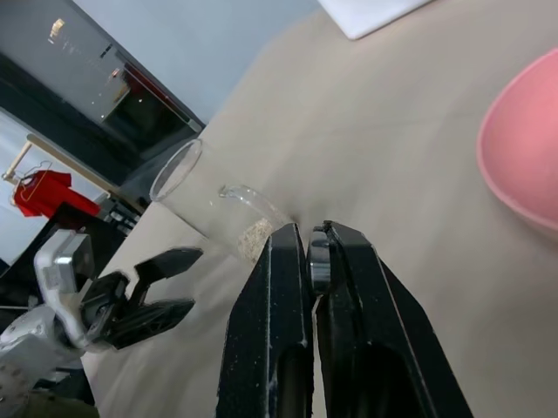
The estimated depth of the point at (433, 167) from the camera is 25.4 centimeters.
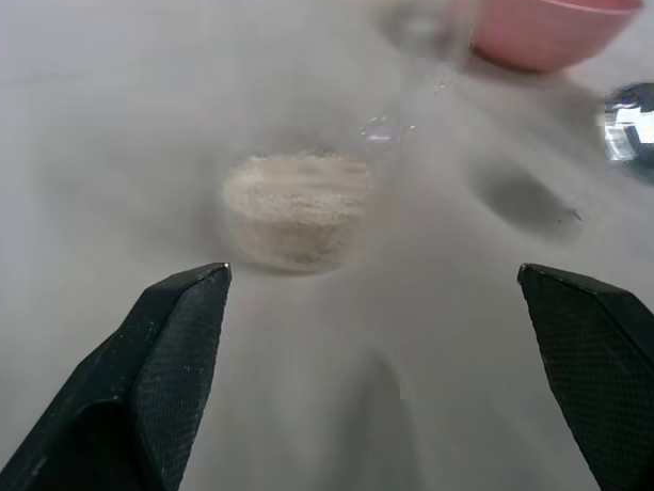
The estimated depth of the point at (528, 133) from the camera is 23.7 centimeters.
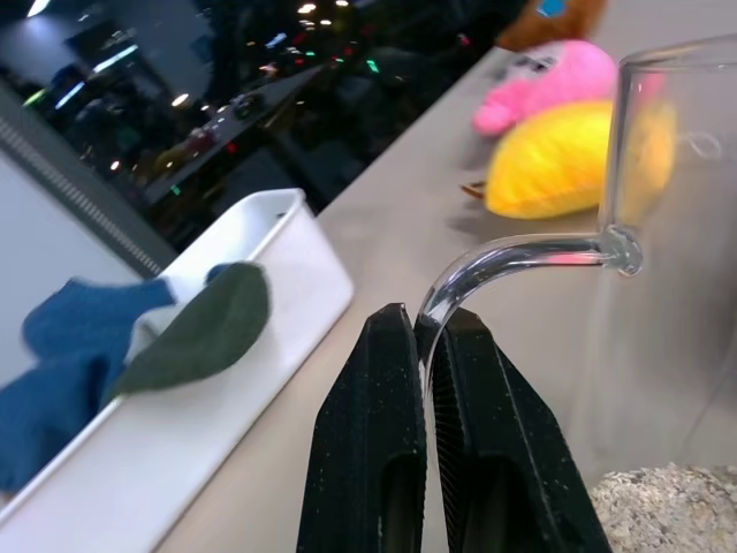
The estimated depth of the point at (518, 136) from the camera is 27.2 centimeters.
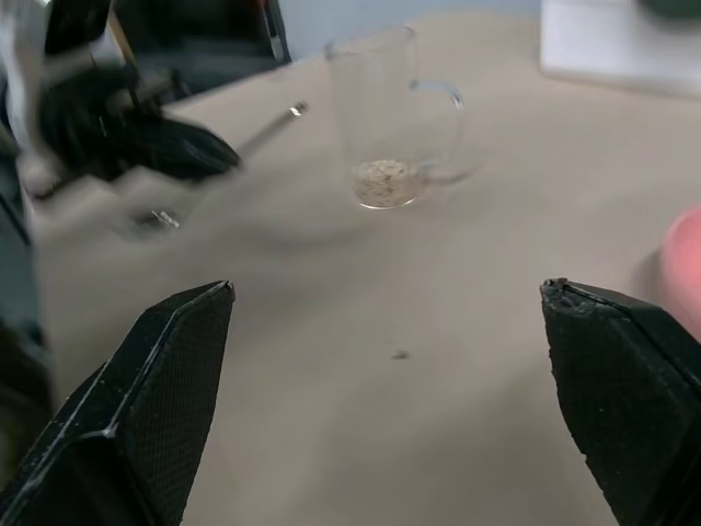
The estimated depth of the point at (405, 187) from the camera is 34.4 centimeters.
